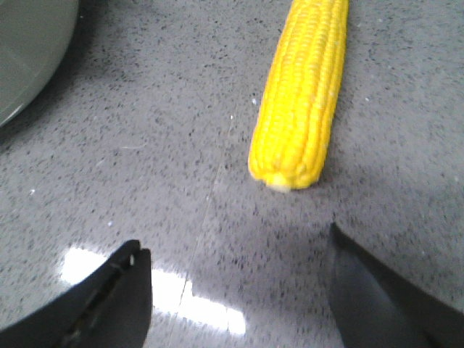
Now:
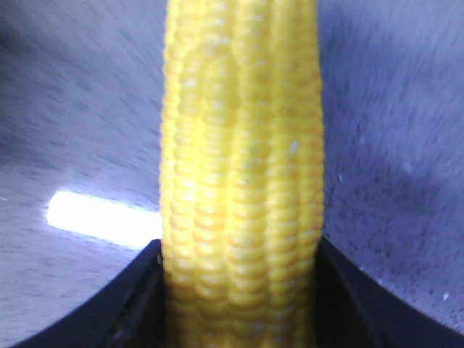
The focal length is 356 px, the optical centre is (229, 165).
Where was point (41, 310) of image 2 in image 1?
[97, 193]
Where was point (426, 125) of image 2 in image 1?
[422, 37]
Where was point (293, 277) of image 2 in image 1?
moved
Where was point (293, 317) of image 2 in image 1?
moved
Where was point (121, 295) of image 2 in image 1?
on the gripper
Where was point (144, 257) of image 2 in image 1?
on the gripper
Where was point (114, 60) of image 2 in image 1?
out of view
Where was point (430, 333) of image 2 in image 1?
on the gripper
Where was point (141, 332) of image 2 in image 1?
on the gripper
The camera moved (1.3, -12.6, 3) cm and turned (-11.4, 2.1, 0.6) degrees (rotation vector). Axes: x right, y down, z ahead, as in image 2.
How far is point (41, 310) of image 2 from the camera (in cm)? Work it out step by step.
Match in image 1: (97, 193)
Lens distortion: small
Corrected for the turn = (97, 193) rotated by (11.4, -2.1, -0.6) degrees = (81, 123)
Parallax in y = 123 - 310 = -187 px
Pixels from centre = 123 - 165 = -42 px
Depth = (focal length * move down - pixels from centre * move ahead) / parallax = (356 * (-12.6) - (-42) * 3) / (-187) = (-4485.6 - (-126)) / (-187) = -4359.6 / (-187) = 23.3 cm
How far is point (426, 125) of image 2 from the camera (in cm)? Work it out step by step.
Match in image 1: (422, 37)
Lens distortion: small
Corrected for the turn = (422, 37) rotated by (11.4, -2.1, -0.6) degrees = (422, -49)
Parallax in y = -49 - 125 = -174 px
Pixels from centre = -49 - 165 = -214 px
Depth = (focal length * move down - pixels from centre * move ahead) / parallax = (356 * (-12.6) - (-214) * 3) / (-174) = (-4485.6 - (-642)) / (-174) = -3843.6 / (-174) = 22.1 cm
